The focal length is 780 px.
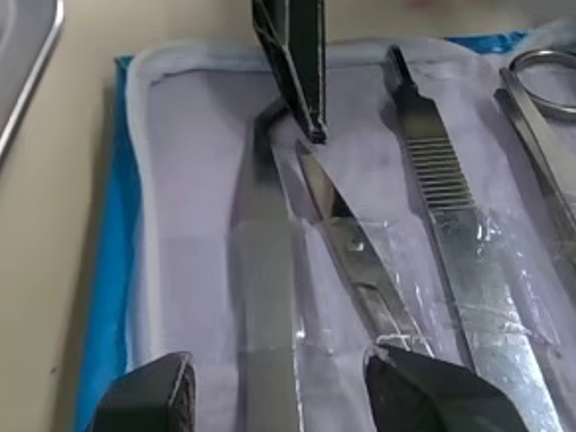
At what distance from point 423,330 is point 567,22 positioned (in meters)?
0.103

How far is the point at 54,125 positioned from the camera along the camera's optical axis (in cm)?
18.4

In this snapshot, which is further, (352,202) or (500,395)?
(352,202)

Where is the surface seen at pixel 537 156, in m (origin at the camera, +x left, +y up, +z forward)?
(-0.050, 0.012, 0.165)

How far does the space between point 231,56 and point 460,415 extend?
0.434 ft

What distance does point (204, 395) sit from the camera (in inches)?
4.89

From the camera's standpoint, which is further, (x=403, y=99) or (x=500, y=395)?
(x=403, y=99)

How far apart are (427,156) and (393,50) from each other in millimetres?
40

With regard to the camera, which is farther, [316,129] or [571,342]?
[316,129]

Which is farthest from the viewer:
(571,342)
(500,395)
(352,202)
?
(352,202)

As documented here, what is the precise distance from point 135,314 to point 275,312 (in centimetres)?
2.5

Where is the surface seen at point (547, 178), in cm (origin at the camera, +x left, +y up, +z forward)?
(-5.1, 0.7, 16.1)

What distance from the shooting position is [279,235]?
15.1cm

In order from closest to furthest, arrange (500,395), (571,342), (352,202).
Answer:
(500,395)
(571,342)
(352,202)

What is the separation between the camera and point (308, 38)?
172 mm

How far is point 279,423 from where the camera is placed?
0.392 ft

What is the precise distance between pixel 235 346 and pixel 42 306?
40 mm

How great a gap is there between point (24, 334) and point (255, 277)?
4.4 cm

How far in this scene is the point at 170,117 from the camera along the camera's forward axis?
17.9 centimetres

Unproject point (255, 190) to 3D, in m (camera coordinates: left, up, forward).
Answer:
(0.007, 0.005, 0.160)

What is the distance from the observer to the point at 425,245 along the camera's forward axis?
0.148 meters

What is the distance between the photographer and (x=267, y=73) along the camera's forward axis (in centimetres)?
18.9

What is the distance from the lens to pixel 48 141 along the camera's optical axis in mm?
180
